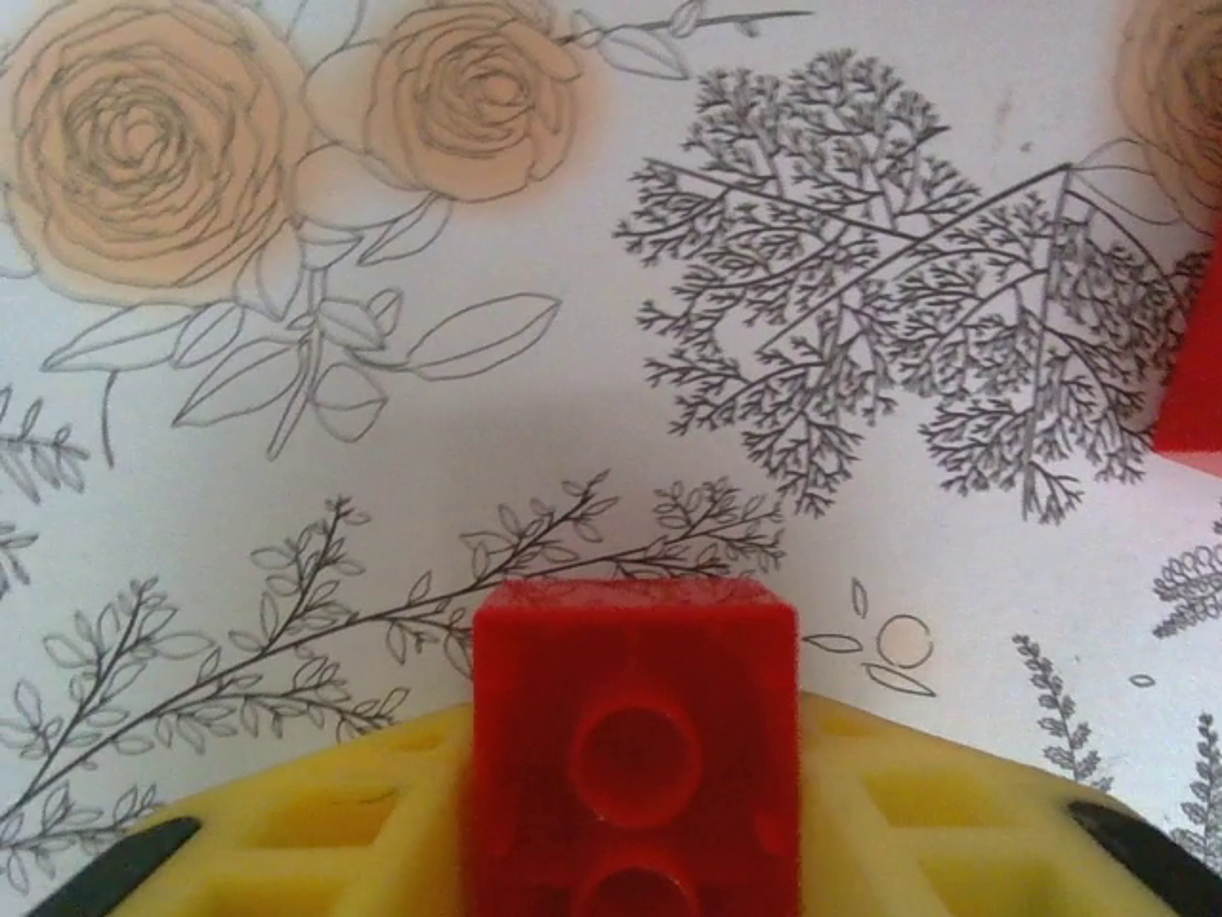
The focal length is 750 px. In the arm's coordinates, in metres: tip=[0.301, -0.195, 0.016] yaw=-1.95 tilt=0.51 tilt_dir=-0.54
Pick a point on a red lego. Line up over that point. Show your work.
Red lego: at (634, 782)
Going straight down, the gripper lands at: (631, 731)
Offset right in the image: about -0.002 m
Offset up in the image: about 0.002 m
Image right, in the arm's axes = (cos(yaw), sin(yaw)) = (cos(-1.95), sin(-1.95)) = (-0.370, -0.929)
Image up, in the arm's axes = (-sin(yaw), cos(yaw)) = (0.929, -0.370)
Move = offset right * image right + offset up * image up = -0.002 * (-0.370, -0.929) + 0.002 * (0.929, -0.370) = (0.003, 0.001) m
Target = tip + move = (0.301, -0.195) + (0.003, 0.001) = (0.304, -0.194) m
Length of the move = sqrt(0.003^2 + 0.001^2) = 0.003 m
Lined up to begin with (within 0.02 m)? 0.003 < 0.02, so yes
